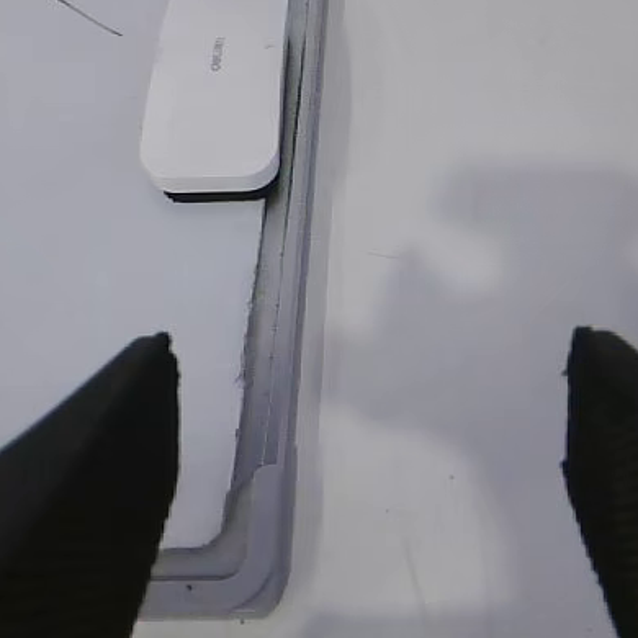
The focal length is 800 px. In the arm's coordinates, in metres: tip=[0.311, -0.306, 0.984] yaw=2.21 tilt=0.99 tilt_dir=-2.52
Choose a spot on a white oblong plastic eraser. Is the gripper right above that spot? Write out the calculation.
White oblong plastic eraser: at (211, 134)
Spot straight below the gripper: (345, 580)
Error right in the image ≈ -0.060 m
Error up in the image ≈ 0.179 m
Image right, in the arm's axes = (cos(yaw), sin(yaw)) = (cos(2.21), sin(2.21)) = (-0.597, 0.803)
Image up, in the arm's axes = (-sin(yaw), cos(yaw)) = (-0.803, -0.597)
Move = error right * image right + error up * image up = -0.060 * (-0.597, 0.803) + 0.179 * (-0.803, -0.597) = (-0.108, -0.155) m
New position = tip + move = (0.311, -0.306) + (-0.108, -0.155) = (0.203, -0.461) m
Distance to move = sqrt((-0.108)^2 + (-0.155)^2) = 0.189 m
Lined up (within 0.02 m)? 0.189 >= 0.02, so no
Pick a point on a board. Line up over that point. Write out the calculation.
Board: at (18, 246)
Spot straight below the gripper: (345, 580)
Error right in the image ≈ -0.144 m
Error up in the image ≈ 0.140 m
Image right, in the arm's axes = (cos(yaw), sin(yaw)) = (cos(2.21), sin(2.21)) = (-0.597, 0.803)
Image up, in the arm's axes = (-sin(yaw), cos(yaw)) = (-0.803, -0.597)
Move = error right * image right + error up * image up = -0.144 * (-0.597, 0.803) + 0.140 * (-0.803, -0.597) = (-0.026, -0.199) m
New position = tip + move = (0.311, -0.306) + (-0.026, -0.199) = (0.285, -0.505) m
Distance to move = sqrt((-0.026)^2 + (-0.199)^2) = 0.201 m
Already lined up (within 0.02 m)? 0.201 >= 0.02, so no
